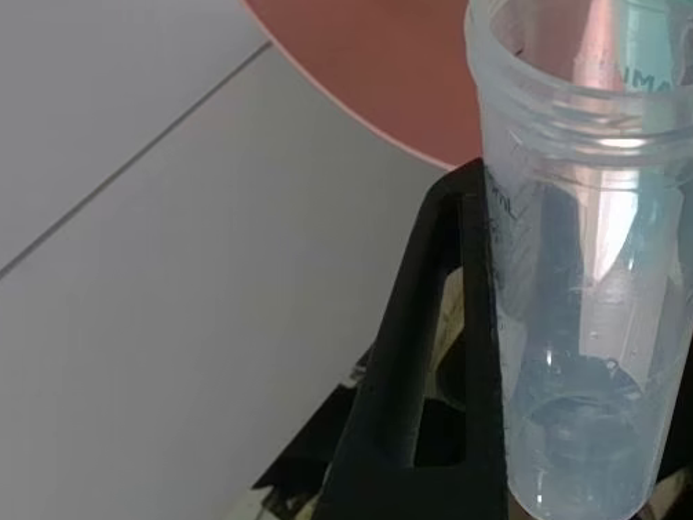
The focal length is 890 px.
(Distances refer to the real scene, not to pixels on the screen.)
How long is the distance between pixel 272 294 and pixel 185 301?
3.28 inches

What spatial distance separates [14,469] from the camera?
1.529ft

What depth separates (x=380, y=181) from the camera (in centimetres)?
62.2

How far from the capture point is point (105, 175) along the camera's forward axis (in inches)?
16.15

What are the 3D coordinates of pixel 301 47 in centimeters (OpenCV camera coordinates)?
(-1.3, -6.7, 28.6)

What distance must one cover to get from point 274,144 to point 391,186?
0.521 feet

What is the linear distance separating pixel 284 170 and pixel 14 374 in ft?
0.573

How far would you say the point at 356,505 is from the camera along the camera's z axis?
7.9 cm

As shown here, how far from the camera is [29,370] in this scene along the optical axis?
1.441 ft

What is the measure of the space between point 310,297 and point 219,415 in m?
0.096

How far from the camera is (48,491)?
19.61 inches

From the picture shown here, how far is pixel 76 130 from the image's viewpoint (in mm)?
383

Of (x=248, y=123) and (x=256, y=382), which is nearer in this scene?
(x=248, y=123)

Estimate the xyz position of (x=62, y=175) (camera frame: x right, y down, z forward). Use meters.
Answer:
(-0.112, -0.035, 0.389)

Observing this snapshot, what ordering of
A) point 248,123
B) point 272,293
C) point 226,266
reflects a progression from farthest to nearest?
point 272,293
point 226,266
point 248,123

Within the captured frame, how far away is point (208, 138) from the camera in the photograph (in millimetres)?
451

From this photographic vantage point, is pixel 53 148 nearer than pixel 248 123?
Yes

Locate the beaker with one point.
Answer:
(609, 266)
